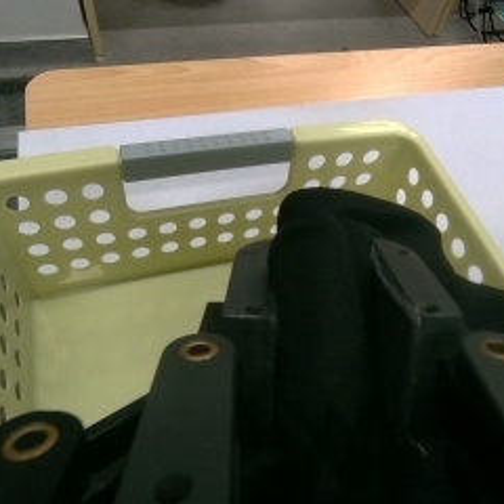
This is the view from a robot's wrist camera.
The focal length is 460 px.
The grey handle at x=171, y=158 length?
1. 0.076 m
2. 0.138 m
1

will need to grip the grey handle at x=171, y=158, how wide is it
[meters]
0.015 m

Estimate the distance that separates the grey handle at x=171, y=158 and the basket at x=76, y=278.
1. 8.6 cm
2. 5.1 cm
1

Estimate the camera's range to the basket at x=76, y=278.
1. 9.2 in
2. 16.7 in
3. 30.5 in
1

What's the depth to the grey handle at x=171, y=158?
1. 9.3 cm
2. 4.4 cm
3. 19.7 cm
3

